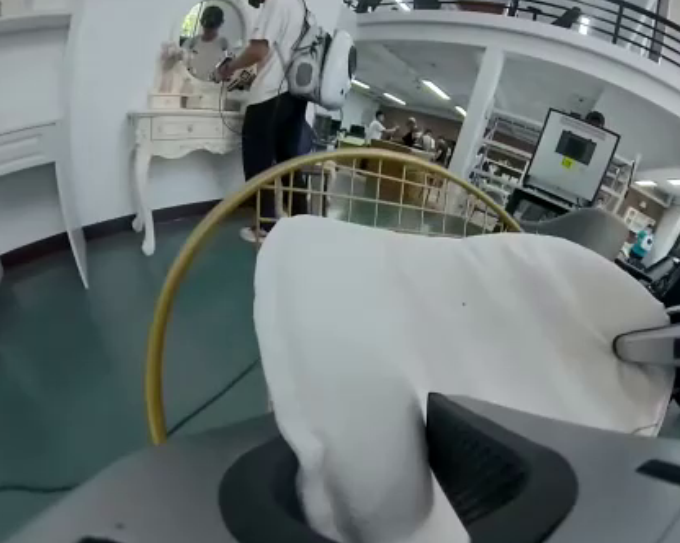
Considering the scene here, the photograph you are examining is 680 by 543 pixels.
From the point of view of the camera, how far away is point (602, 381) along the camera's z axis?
0.442 feet

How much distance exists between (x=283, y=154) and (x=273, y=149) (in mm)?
82

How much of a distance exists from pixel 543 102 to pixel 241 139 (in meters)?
4.852

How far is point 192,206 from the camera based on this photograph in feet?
5.698

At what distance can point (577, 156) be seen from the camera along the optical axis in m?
0.862

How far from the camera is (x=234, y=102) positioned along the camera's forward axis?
1340 millimetres

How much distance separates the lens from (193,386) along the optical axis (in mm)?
732

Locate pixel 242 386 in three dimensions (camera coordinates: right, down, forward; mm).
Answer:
(-328, 372, 770)

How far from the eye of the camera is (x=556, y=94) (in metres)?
2.430

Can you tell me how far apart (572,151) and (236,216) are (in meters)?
2.247

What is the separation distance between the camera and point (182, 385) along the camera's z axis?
0.728 metres

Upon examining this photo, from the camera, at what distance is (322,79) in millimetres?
1022

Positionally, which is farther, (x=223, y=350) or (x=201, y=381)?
(x=223, y=350)

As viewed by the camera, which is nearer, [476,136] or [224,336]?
[224,336]

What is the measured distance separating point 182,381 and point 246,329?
311 millimetres

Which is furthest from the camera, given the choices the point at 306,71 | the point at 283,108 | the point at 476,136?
the point at 476,136

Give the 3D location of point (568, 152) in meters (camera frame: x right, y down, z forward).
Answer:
(1.178, -0.658, 0.895)

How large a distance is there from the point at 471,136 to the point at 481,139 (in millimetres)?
198

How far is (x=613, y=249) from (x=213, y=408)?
4.752 feet

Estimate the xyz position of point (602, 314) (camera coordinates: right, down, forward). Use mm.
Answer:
(264, 45, 164)

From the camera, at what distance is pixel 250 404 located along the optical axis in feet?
2.372

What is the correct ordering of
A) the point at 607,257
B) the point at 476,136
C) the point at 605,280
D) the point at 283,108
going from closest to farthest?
1. the point at 605,280
2. the point at 607,257
3. the point at 283,108
4. the point at 476,136

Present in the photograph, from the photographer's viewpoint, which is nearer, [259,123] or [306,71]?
[306,71]
